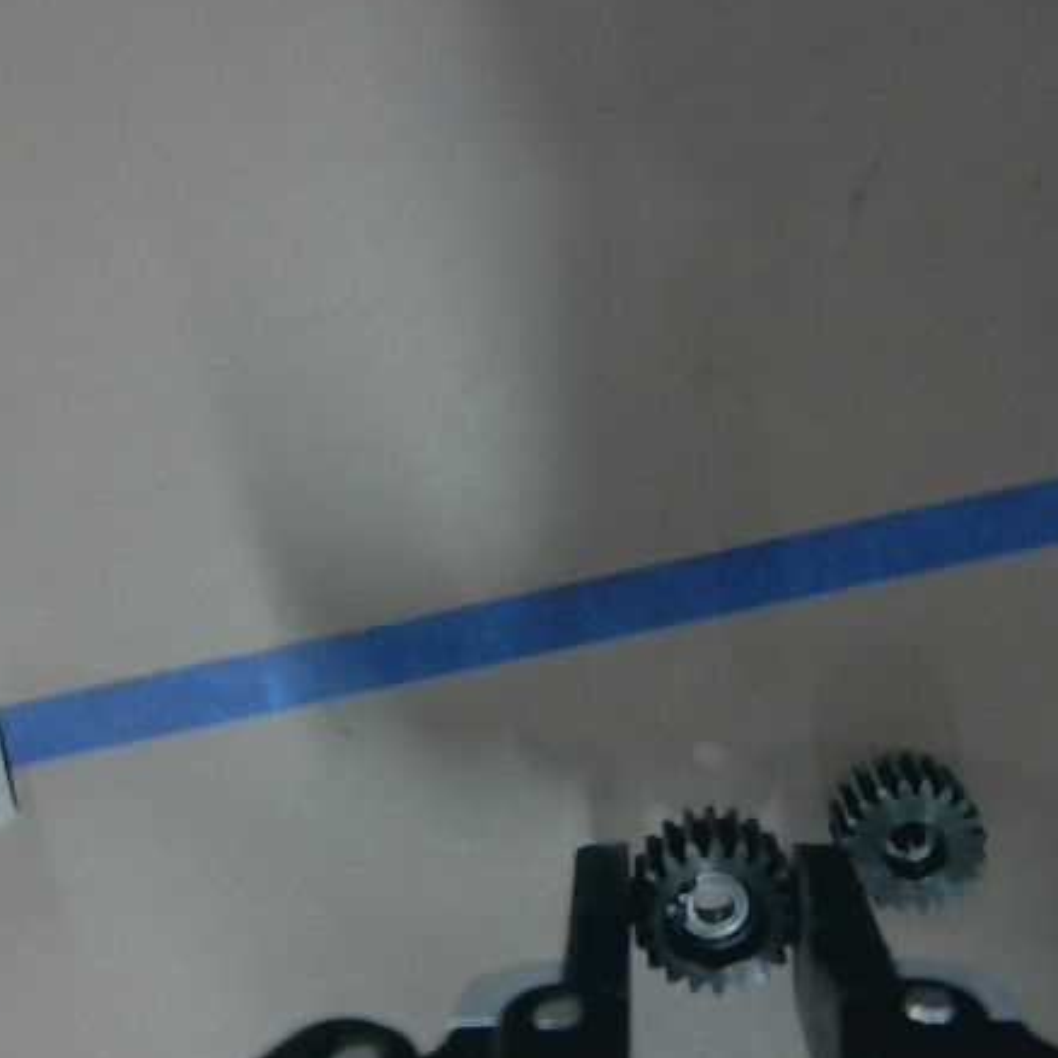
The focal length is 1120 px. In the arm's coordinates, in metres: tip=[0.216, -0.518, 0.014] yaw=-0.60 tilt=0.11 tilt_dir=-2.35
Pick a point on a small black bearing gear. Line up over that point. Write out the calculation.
Small black bearing gear: pixel (713, 926)
Going straight down, the gripper lands at: (709, 914)
Offset right in the image ≈ 0.000 m
Offset up in the image ≈ 0.007 m
Image right, in the arm's axes = (cos(yaw), sin(yaw)) = (cos(-0.60), sin(-0.60)) = (0.825, -0.565)
Image up, in the arm's axes = (-sin(yaw), cos(yaw)) = (0.565, 0.825)
Move = offset right × image right + offset up × image up = 0.000 × (0.825, -0.565) + 0.007 × (0.565, 0.825) = (0.004, 0.006) m
Goal = tip + move = (0.216, -0.518) + (0.004, 0.006) = (0.220, -0.512) m
Length of the move = √(0.004² + 0.006²) = 0.007 m
Lined up to begin with (within 0.02 m)? 0.007 < 0.02, so yes
